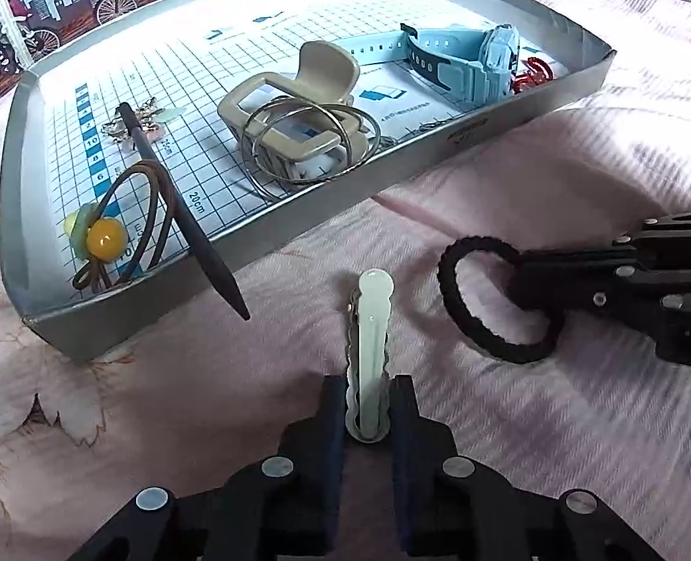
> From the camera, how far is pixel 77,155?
0.188 m or so.
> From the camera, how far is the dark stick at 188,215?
0.114 m or so.
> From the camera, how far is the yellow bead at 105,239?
0.140 m or so.
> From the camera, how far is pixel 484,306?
0.134 m or so.
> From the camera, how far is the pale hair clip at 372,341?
0.124 m or so.
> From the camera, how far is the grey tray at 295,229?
0.145 m or so.
